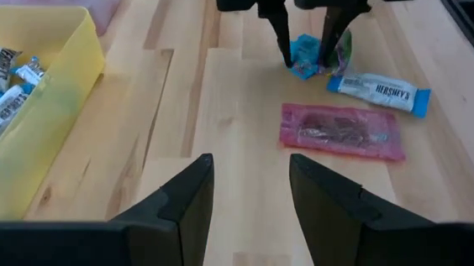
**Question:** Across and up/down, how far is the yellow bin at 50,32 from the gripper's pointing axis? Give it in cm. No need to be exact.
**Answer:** left by 23, then up by 4

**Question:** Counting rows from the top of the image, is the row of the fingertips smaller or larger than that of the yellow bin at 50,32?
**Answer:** larger

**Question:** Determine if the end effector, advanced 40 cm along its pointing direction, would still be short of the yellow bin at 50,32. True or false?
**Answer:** false

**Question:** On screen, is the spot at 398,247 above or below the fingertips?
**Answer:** below

